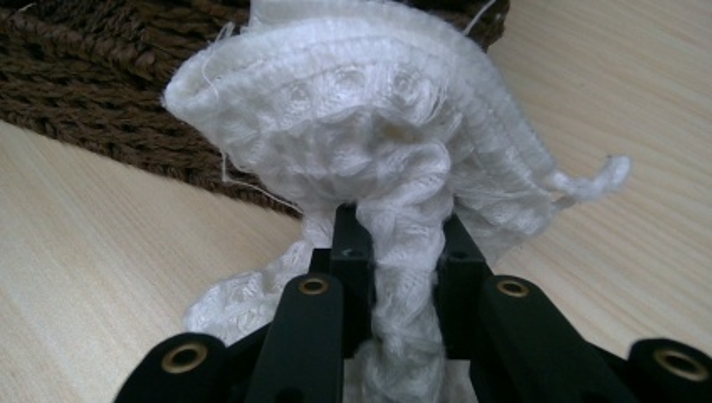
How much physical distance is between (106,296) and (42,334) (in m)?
0.024

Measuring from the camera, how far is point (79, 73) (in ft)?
0.409

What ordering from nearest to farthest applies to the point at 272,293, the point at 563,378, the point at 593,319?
the point at 563,378, the point at 272,293, the point at 593,319

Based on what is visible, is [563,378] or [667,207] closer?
[563,378]

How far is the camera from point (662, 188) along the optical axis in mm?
185

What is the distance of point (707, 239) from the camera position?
0.172 m

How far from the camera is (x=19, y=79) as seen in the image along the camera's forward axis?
145 mm

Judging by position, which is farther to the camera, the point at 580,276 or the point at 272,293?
the point at 580,276

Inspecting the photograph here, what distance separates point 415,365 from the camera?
76 mm

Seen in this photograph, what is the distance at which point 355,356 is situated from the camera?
7.9 cm

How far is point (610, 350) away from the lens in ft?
0.475

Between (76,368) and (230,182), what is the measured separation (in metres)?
0.089

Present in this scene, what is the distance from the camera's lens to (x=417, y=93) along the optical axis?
0.246 feet

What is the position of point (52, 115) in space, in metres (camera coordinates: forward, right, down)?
(0.158, -0.132, -0.038)

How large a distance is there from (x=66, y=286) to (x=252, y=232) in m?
0.076

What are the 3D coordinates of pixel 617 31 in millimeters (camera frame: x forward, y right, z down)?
(251, 181, -118)

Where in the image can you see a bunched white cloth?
(370, 126)

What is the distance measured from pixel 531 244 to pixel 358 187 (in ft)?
0.379
